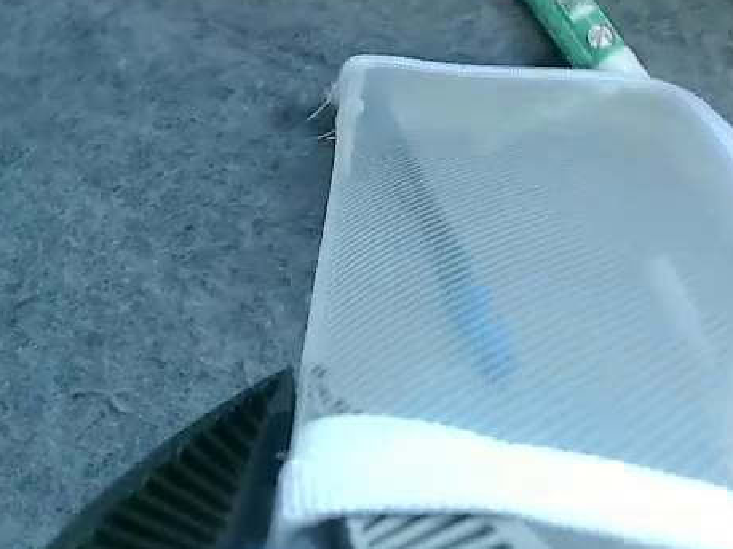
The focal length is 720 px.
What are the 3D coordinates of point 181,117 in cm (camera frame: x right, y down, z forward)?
(-7.3, -6.2, 28.0)

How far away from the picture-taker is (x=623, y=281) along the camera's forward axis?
0.273 meters

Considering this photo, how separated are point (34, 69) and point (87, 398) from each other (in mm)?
131

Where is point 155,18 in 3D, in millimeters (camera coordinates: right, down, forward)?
(-84, -103, 287)

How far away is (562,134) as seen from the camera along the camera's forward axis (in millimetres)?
294

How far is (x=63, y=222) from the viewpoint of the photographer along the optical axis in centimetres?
27.0

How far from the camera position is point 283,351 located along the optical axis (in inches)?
10.54

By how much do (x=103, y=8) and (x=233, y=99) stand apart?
0.065 metres

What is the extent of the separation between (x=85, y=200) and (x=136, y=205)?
2.0 centimetres

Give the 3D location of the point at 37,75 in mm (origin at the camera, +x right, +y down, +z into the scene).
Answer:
(-130, -78, 279)

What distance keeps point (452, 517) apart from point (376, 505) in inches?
0.40

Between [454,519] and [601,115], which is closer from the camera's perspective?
[454,519]

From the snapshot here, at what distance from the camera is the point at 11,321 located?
0.262 meters

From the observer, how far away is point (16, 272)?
26.6cm

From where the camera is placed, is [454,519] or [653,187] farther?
[653,187]

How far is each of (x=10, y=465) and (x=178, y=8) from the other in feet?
0.615

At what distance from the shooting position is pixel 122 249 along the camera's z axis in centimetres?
27.0

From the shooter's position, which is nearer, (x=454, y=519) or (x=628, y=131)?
(x=454, y=519)

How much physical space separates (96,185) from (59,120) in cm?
3.0

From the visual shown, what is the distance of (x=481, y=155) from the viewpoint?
0.288 meters

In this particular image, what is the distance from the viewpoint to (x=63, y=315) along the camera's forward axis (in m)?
0.264
